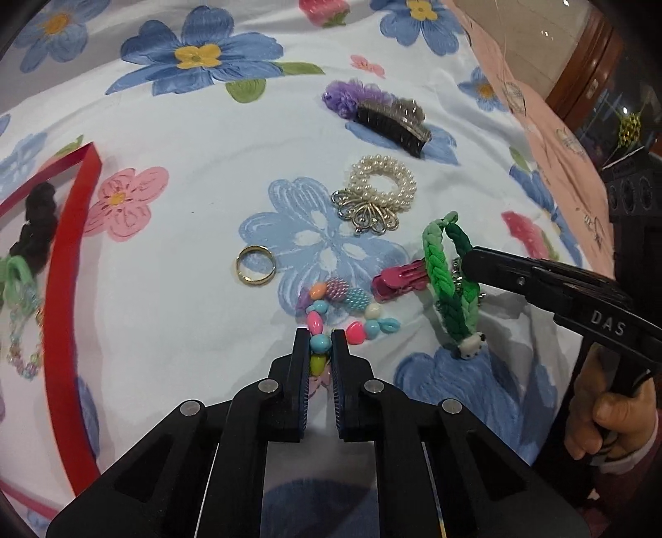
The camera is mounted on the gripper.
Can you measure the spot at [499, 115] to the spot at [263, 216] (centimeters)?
55.6 cm
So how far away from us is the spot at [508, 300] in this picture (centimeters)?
16.4 cm
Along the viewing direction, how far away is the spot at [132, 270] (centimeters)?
12.7 cm
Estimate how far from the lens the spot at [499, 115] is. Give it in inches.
14.4 in
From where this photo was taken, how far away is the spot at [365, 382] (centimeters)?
8.0 cm
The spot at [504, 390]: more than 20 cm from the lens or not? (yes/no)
No
